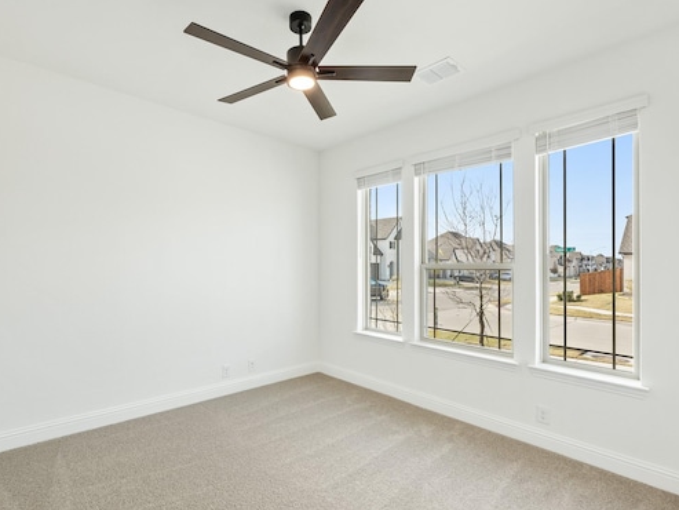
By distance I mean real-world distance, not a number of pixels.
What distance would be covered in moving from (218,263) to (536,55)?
10.3ft

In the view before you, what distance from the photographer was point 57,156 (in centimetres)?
288

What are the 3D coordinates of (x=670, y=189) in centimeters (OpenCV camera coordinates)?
(197, -39, 251)

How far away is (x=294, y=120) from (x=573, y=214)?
2573mm

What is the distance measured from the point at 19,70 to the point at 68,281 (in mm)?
1568

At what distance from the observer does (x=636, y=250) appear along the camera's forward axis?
8.90ft

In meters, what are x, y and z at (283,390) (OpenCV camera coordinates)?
(-0.61, 1.44, 4.06)

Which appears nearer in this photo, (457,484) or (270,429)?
(457,484)

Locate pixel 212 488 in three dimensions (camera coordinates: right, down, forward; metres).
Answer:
(-0.77, 1.42, 2.29)

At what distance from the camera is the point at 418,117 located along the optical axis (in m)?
3.86

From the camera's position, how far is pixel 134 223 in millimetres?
3300

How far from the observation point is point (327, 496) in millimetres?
2254

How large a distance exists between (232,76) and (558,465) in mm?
3614

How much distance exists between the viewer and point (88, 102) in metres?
3.06

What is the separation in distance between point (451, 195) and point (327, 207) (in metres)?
1.58

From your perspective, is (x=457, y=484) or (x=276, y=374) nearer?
(x=457, y=484)

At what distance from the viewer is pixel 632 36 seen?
263 cm

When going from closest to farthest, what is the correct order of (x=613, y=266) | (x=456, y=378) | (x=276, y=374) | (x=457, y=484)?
(x=457, y=484), (x=613, y=266), (x=456, y=378), (x=276, y=374)

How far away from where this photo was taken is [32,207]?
276cm

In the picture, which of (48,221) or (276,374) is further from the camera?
(276,374)

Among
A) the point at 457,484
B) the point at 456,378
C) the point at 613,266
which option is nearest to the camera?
the point at 457,484

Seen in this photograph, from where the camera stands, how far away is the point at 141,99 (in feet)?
11.0

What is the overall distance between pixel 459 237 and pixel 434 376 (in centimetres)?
131
